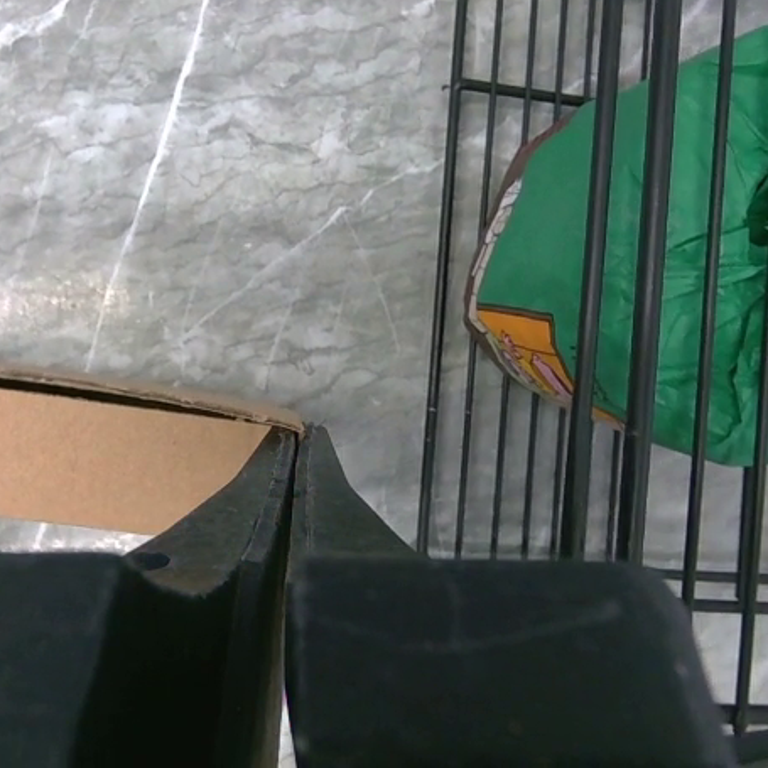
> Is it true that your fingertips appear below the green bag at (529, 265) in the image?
yes
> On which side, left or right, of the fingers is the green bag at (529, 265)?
right
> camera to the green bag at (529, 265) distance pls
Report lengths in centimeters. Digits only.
22.0
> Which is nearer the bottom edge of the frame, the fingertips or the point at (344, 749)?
the point at (344, 749)
